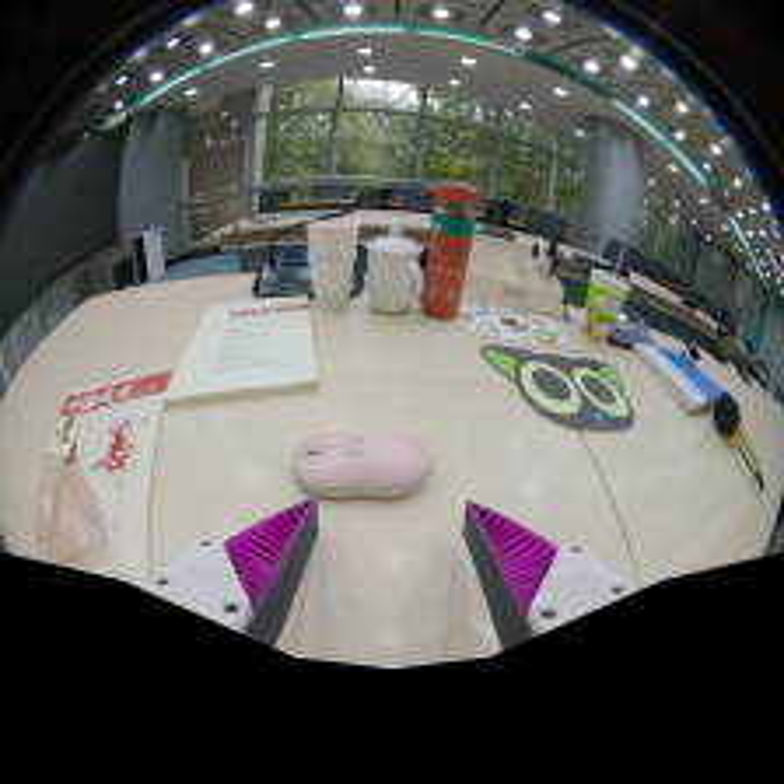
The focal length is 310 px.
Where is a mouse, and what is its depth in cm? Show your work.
Pixel: (362, 460)
Opposite edges: (292, 462), (432, 462)
Size in pixels = 432 - 292 = 140 px
Physical size ~ 10.4 cm
Depth = focal length * physical size / size in pixels = 310 * 10.4 / 140 = 23.0 cm
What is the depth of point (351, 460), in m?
0.212
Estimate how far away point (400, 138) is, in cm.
361.4
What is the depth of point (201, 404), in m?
0.279
